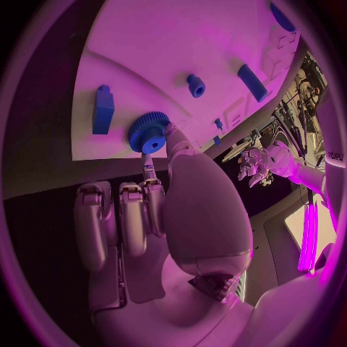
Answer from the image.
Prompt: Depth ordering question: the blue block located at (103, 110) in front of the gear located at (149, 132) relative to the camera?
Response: yes

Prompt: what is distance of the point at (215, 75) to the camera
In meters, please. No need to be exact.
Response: It's about 0.08 m away.

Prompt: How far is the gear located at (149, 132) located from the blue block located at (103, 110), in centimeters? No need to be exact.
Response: Somewhere around 7 cm.

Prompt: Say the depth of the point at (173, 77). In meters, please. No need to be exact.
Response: Close to 0.06 m.

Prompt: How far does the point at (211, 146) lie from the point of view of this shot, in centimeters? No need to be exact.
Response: 37 cm or so.

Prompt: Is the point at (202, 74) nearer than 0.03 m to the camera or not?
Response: no

